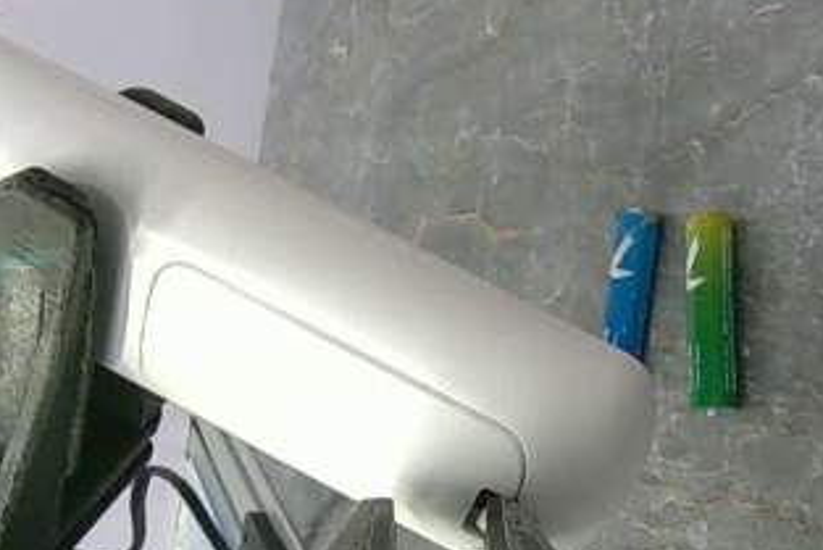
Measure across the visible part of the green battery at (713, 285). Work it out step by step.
True size ≈ 4.2 cm
Endpoints: (713, 214), (713, 409)
Apparent size = 409 − 214 = 195 px
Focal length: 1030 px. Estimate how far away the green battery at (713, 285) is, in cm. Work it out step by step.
Depth = focal length × true size / apparent size = 1030 × 4.2 / 195 = 22.2 cm
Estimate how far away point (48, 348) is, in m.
0.152
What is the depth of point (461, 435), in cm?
14.4
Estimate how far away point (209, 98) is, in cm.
65.6
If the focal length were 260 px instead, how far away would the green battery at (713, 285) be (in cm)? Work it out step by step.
Depth = focal length × true size / apparent size = 260 × 4.2 / 195 = 5.6 cm
